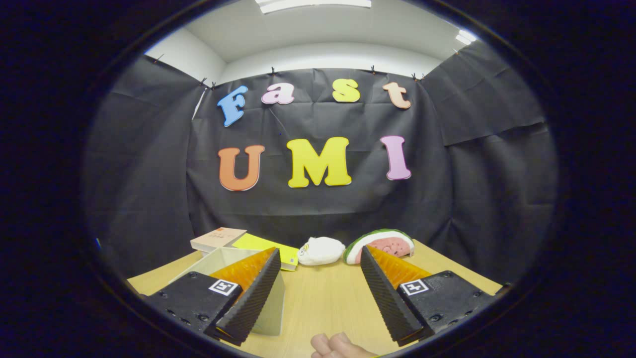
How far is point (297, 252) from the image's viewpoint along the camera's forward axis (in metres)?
0.584

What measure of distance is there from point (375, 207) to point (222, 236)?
79.9 centimetres

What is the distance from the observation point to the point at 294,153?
2.848ft

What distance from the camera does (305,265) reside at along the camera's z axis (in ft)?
1.803

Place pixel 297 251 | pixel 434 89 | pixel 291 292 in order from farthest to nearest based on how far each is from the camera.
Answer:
pixel 434 89 → pixel 297 251 → pixel 291 292

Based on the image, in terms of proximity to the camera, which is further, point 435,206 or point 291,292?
point 435,206

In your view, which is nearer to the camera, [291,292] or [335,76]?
[291,292]

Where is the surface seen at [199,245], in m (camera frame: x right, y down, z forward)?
(-0.475, 0.276, 0.432)

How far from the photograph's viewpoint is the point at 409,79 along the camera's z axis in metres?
0.862

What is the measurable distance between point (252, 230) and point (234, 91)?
45.11 inches

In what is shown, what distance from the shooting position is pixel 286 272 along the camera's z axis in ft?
1.610

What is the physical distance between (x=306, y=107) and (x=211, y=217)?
3.218 feet

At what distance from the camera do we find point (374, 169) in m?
0.864

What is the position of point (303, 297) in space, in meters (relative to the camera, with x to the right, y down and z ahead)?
(-0.055, 0.368, 0.335)

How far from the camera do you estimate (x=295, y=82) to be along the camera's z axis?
880 mm

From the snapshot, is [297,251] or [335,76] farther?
[335,76]

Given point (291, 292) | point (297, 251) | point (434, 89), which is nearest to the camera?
point (291, 292)

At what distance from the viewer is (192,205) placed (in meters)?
0.780

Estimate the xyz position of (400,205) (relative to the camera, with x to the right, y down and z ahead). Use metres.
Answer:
(0.466, 0.153, 0.869)

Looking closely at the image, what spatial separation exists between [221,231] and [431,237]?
1266 millimetres

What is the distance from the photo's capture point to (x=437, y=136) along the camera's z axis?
83.5 cm

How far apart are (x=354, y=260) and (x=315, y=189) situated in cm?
47.2

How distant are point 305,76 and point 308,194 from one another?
3.040ft
